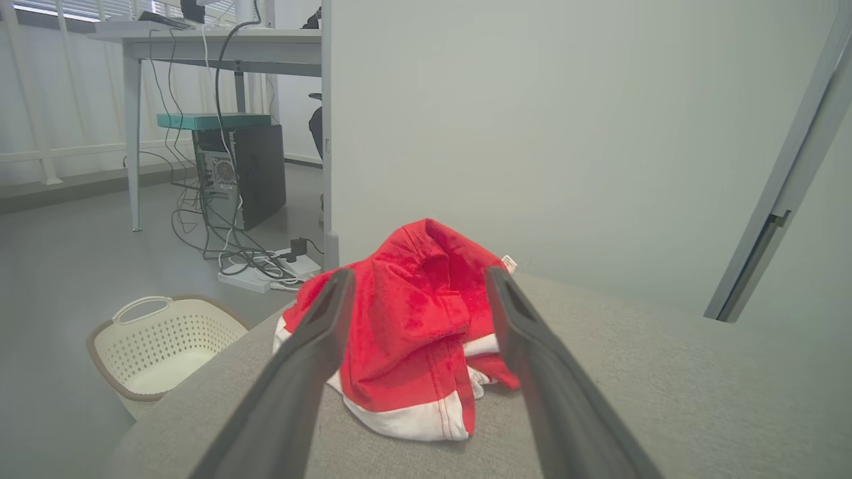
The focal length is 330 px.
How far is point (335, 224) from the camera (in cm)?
95.7
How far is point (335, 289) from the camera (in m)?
0.096
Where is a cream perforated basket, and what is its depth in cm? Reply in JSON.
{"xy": [149, 350], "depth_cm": 71.2}
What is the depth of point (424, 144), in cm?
78.7
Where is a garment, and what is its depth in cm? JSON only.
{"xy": [421, 358], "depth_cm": 26.1}
